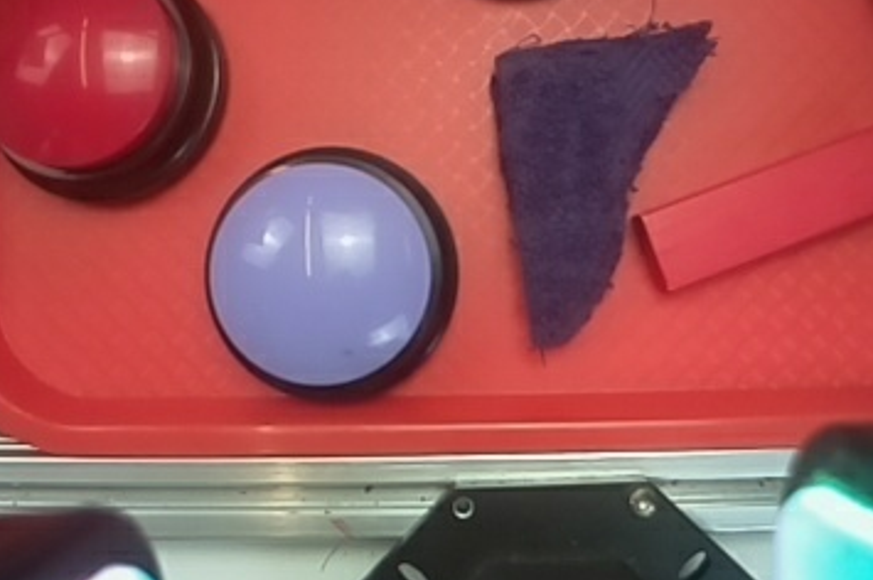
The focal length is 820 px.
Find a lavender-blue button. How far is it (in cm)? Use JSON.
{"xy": [325, 264], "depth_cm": 25.8}
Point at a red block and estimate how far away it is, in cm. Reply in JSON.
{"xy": [773, 212], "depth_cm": 28.1}
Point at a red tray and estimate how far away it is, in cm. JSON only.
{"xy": [475, 401], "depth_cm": 28.7}
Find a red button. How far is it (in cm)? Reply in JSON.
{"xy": [84, 62], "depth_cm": 25.9}
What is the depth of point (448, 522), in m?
0.269
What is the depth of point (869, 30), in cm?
29.7
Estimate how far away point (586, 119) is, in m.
0.277
